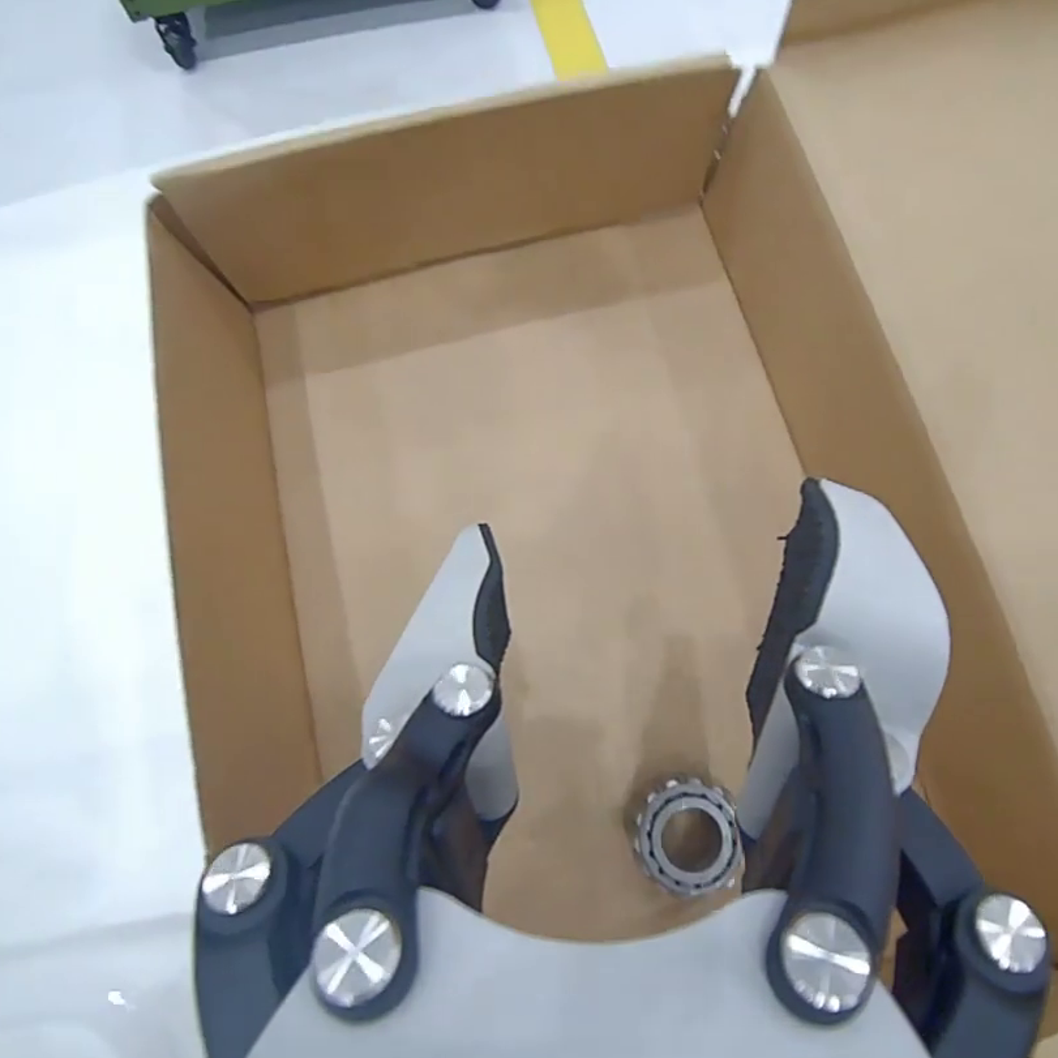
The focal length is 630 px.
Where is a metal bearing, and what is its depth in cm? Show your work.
Location: (685, 848)
Opposite edges: (672, 779), (701, 895)
Apparent size = √((701 − 672)² + (895 − 779)²) = 120 px
Actual size ≈ 3.5 cm
Depth = focal length × actual size ÷ apparent size = 630 × 3.5 ÷ 120 = 18.4 cm
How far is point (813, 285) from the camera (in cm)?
21.1
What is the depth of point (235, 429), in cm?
21.7
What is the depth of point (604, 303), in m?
0.259
